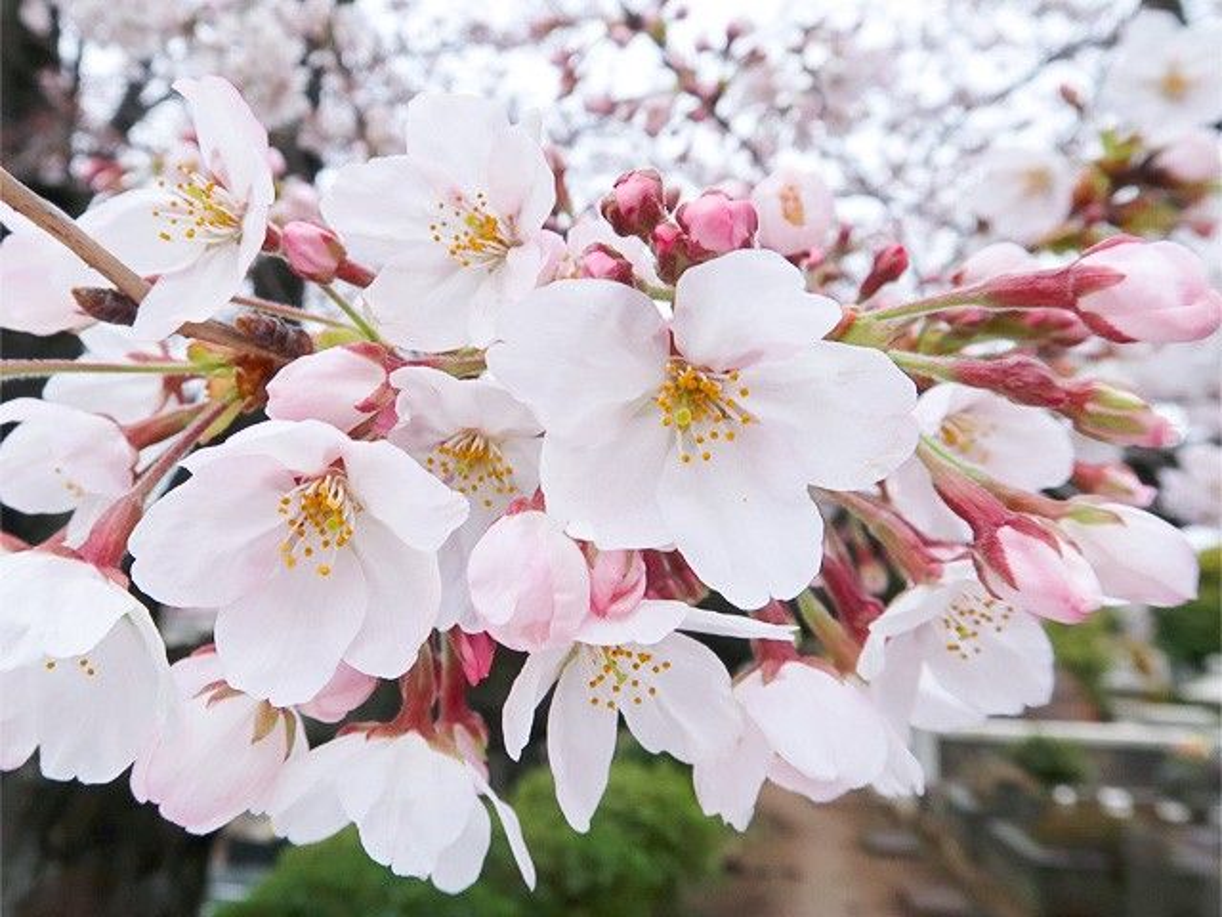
**Question:** Quick one: depth of pixel (90, 734)?
(A) 89 cm
(B) 14 cm
(C) 26 cm
(D) 48 cm
**Answer:** (B)

**Question:** Along the viewing direction, how far away is the pink flower bud at (1150, 293)?
(A) 50 cm
(B) 26 cm
(C) 14 cm
(D) 95 cm
**Answer:** (C)

**Question:** Camera distance of the flower center at (701, 407)?
(A) 22 cm
(B) 35 cm
(C) 14 cm
**Answer:** (C)

**Question:** Can you estimate how far the unopened bud at (718, 222) is from the white petal at (579, 747)?
(A) 5 cm
(B) 14 cm
(C) 9 cm
**Answer:** (A)

**Question:** How much distance separates the camera from pixel (272, 682)?
(A) 13 cm
(B) 24 cm
**Answer:** (A)

**Question:** How far back from the lens is the unopened bud at (718, 222)?
(A) 27 cm
(B) 13 cm
**Answer:** (B)

